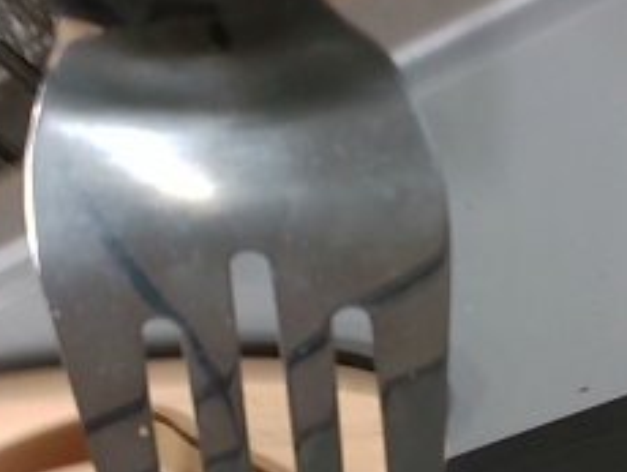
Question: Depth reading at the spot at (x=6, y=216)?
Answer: Roughly 8.2 inches.

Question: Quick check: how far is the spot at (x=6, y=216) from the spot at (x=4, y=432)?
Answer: Roughly 2.5 inches.

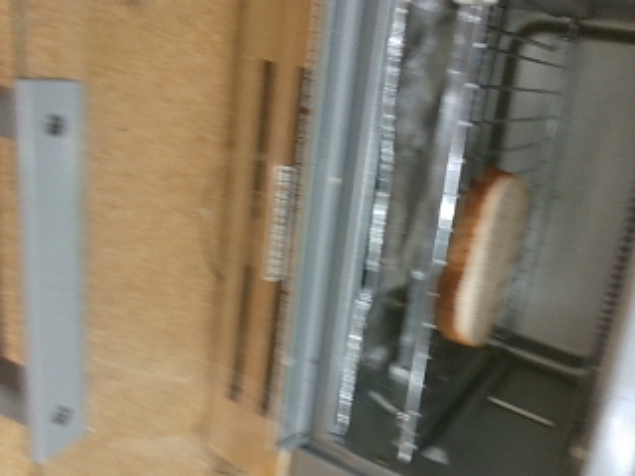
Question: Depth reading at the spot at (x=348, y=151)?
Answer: Roughly 12.8 inches.

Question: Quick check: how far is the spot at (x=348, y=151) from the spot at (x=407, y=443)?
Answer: Roughly 6.7 inches.

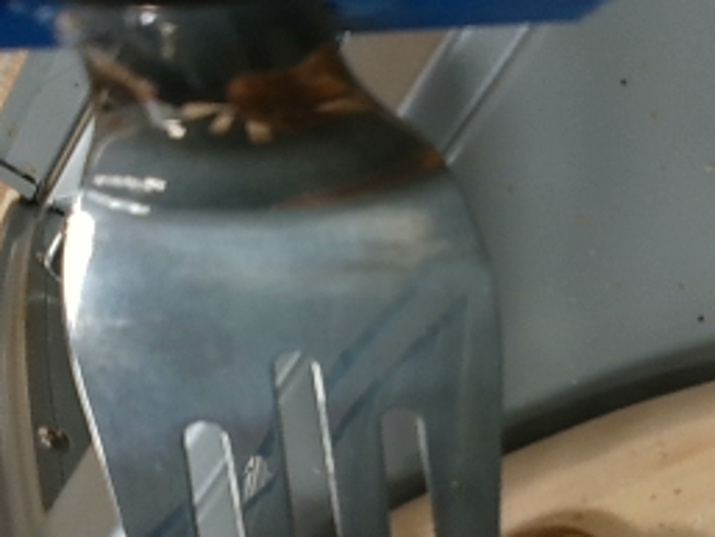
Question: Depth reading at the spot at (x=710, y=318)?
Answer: Roughly 5.7 inches.

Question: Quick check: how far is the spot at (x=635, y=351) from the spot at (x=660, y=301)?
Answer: Roughly 0.4 inches.

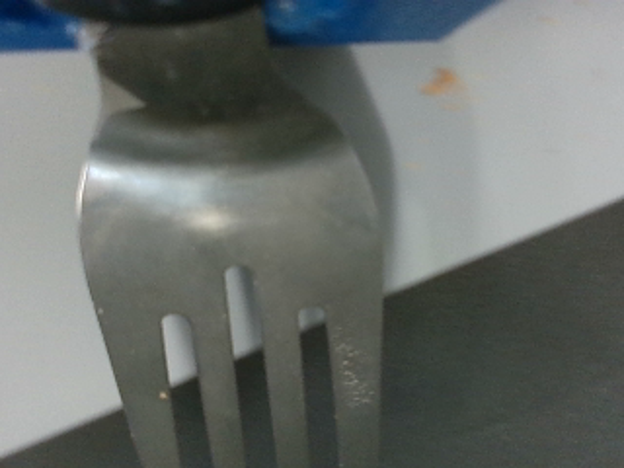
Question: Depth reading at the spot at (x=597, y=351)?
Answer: Roughly 10.2 inches.

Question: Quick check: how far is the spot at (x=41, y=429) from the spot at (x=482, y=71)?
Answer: Roughly 4.5 inches.

